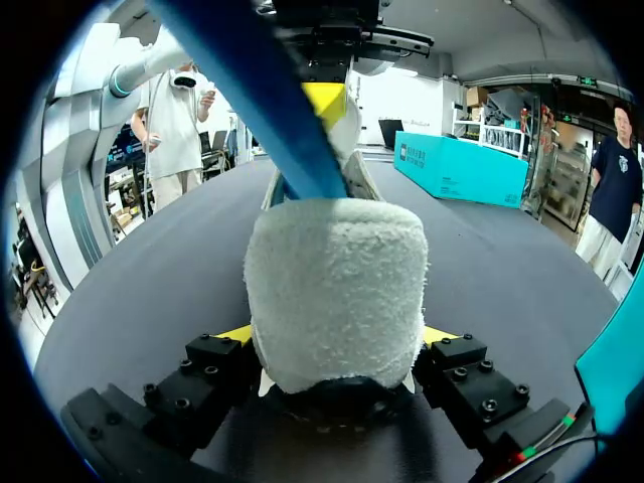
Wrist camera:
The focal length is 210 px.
Out of the surface at (482, 292) and the surface at (275, 280), which is closer in?
Answer:
the surface at (275, 280)
how far away is the surface at (469, 361) from the camera in this shot
Answer:
0.063 m
Find the distance between the surface at (459, 276) and the camera.
Answer:
0.200 m
Distance from camera to the surface at (344, 72): does it exceed 0.17 m?
Answer:
no
